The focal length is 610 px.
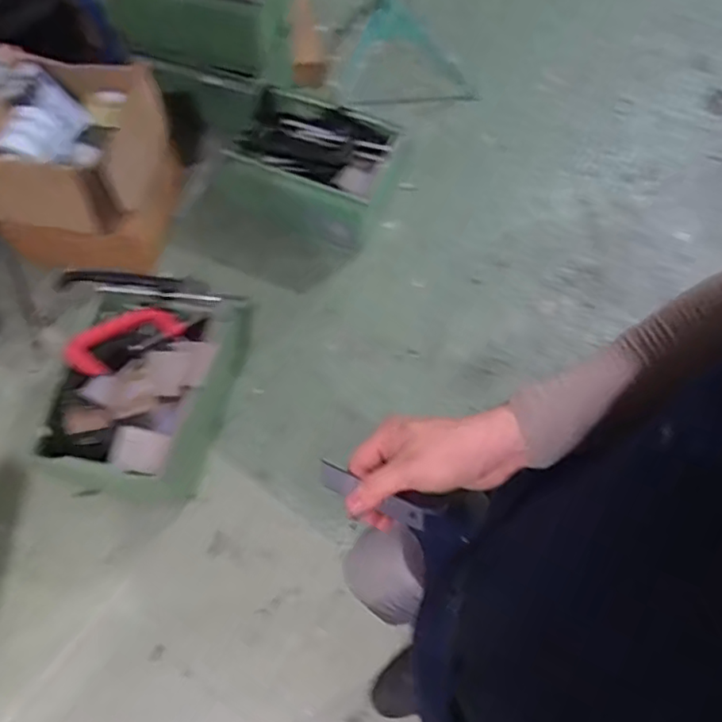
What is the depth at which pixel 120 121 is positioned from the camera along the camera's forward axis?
65.99 inches

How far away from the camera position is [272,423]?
1.679 metres

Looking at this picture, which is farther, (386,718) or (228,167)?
(228,167)

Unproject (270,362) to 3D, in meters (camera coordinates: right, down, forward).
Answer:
(-0.256, 0.003, 1.735)

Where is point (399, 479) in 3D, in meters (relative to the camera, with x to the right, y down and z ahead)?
(0.029, 0.089, 0.458)

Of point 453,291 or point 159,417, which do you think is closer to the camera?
point 159,417

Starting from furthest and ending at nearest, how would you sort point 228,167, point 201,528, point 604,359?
point 228,167 → point 201,528 → point 604,359

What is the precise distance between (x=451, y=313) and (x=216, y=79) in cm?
105.9

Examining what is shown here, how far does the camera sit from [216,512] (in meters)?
1.451

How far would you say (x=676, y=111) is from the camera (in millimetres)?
2199

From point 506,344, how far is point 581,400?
1320mm

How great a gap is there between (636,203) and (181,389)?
1.605m

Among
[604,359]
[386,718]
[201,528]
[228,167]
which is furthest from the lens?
[228,167]

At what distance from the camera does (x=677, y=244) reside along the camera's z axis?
199.0cm

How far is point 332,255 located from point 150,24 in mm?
917

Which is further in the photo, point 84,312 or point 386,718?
point 84,312

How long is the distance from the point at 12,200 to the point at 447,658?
1.522 m

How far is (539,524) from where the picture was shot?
43.2 cm

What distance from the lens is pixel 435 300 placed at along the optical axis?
1810mm

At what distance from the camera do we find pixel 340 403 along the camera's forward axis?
1713 millimetres

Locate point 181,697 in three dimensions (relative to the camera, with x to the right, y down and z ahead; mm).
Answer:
(-385, 721, 1307)

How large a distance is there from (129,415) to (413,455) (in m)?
1.041

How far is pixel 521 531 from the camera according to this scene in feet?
1.435
